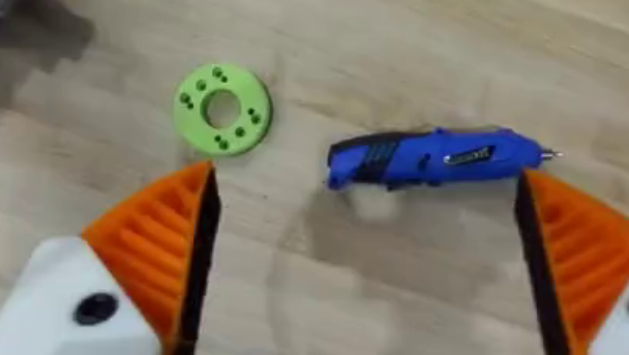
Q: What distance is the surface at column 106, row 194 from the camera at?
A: 0.563m
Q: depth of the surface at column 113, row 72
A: 0.566m
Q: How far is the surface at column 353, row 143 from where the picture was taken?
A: 0.530m
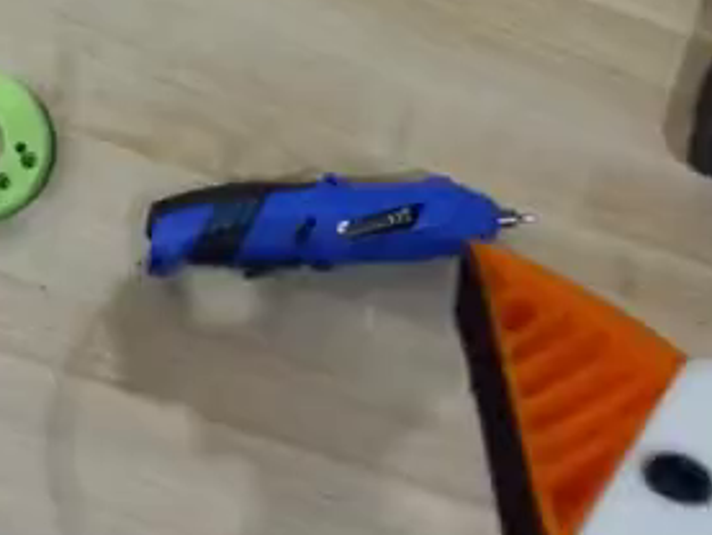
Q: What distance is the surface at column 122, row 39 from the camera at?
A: 0.543m
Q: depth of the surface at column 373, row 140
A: 0.577m
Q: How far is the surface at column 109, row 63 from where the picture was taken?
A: 0.541m
